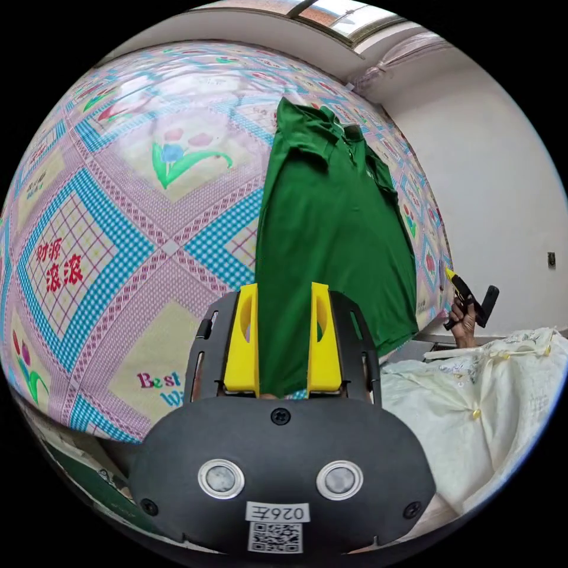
- How far into the scene is the surface at column 325, row 358, counting from the camera (millimeters)? Answer in a sentence.
- The surface at column 325, row 358 lies at roughly 72 mm from the camera.
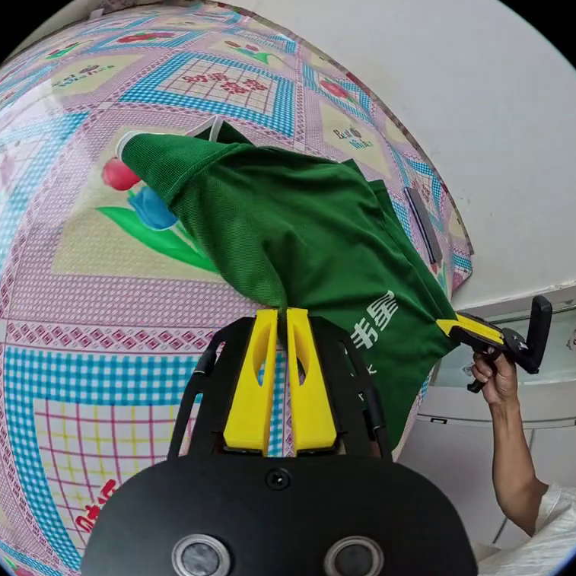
- How far into the scene is the surface at column 443, row 215, counting from the camera (millimeters)? Answer in a sentence.
- The surface at column 443, row 215 lies at roughly 489 mm from the camera.
